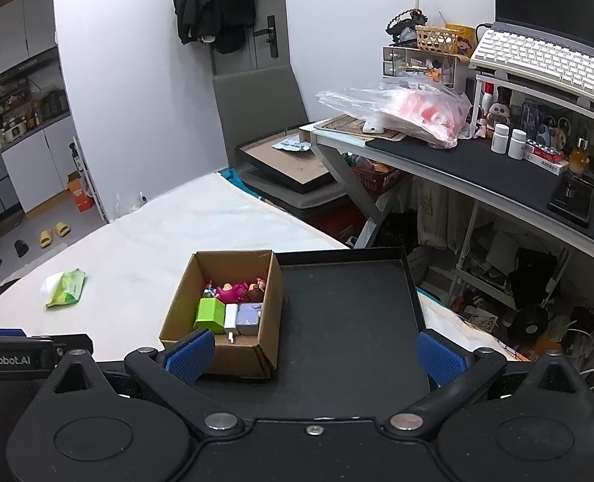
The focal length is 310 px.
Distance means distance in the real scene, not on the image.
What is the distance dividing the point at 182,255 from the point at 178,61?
1421mm

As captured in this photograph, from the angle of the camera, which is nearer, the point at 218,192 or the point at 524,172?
the point at 524,172

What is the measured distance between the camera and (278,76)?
3.770 ft

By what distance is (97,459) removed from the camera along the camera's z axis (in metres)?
0.037

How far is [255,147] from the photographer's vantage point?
3.561 ft

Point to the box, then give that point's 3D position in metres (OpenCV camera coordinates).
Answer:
(229,356), at (-0.092, 0.153, 0.394)

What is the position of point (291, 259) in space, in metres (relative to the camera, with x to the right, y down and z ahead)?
(-0.010, 0.035, 0.614)

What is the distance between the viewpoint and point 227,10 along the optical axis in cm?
115.6

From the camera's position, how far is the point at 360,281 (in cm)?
56.9

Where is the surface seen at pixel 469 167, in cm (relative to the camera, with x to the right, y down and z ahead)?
(28.0, -12.3, 45.0)

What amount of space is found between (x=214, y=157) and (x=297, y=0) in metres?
1.181

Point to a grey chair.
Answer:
(258, 115)

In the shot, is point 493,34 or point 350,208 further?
point 350,208

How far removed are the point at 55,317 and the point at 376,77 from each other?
116.1 cm

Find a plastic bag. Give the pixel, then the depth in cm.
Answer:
[398, 111], 52.0 cm

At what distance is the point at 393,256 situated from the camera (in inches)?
23.46

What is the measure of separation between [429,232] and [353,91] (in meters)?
0.470

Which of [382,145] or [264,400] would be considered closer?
[264,400]

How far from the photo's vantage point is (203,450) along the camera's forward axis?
4.7cm

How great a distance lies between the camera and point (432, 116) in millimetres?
532
